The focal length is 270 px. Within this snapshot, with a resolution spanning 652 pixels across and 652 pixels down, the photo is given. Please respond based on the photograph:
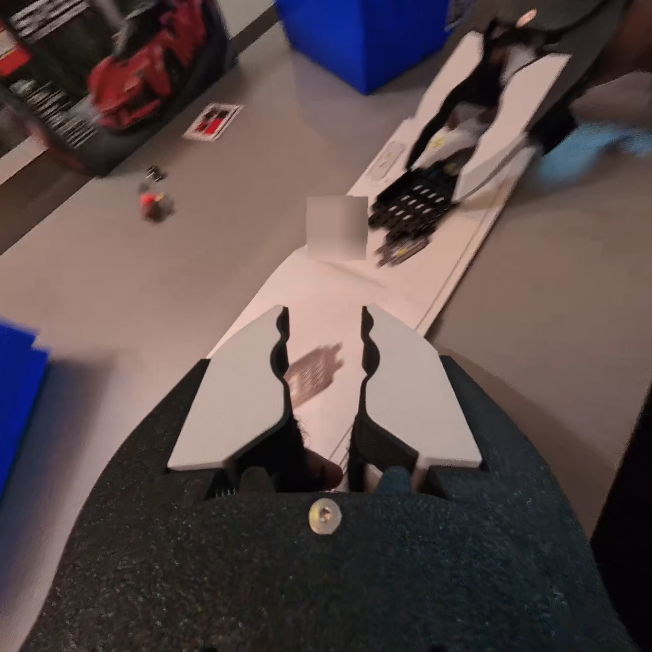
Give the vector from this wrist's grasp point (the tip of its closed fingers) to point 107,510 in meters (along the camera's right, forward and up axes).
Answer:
(-0.044, -0.090, -0.045)

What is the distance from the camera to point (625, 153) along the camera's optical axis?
23.1 cm

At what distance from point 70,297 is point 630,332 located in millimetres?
462

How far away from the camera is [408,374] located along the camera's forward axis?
0.282 ft

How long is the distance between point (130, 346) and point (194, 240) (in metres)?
0.116

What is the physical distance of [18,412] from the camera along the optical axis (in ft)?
0.676

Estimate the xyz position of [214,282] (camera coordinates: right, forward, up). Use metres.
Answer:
(-0.102, 0.250, 0.040)

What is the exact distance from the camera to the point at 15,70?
247 mm

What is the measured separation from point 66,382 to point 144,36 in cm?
37.5

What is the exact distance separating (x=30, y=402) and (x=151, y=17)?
409 millimetres

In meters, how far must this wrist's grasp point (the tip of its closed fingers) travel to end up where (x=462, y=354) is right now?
0.108

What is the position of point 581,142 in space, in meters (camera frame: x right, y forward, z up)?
(0.226, 0.243, 0.162)

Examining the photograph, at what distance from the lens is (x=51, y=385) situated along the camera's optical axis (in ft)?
0.771

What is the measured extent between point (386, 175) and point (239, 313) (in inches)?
7.55

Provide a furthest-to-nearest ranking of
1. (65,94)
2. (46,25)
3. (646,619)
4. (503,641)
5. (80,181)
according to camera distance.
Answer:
1. (80,181)
2. (65,94)
3. (46,25)
4. (646,619)
5. (503,641)

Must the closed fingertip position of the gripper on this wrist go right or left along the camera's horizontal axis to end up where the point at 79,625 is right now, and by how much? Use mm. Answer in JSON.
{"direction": "left", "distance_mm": 35}

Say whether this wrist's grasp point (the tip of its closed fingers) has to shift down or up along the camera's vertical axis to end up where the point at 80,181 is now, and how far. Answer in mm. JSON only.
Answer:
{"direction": "up", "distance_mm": 175}

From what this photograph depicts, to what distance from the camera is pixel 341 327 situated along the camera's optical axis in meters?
0.209

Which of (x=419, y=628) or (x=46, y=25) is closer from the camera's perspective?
(x=419, y=628)

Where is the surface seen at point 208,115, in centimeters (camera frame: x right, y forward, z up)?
(-15.3, 35.7, 27.4)

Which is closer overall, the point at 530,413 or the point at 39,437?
the point at 530,413

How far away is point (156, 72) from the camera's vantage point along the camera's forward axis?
0.327 meters

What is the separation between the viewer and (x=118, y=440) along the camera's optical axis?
20.6 centimetres

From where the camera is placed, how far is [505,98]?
0.185 meters

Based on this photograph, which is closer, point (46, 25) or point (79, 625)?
point (79, 625)

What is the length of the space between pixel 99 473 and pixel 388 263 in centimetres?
26.9

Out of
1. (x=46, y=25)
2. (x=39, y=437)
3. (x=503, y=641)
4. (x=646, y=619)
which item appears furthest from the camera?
(x=46, y=25)
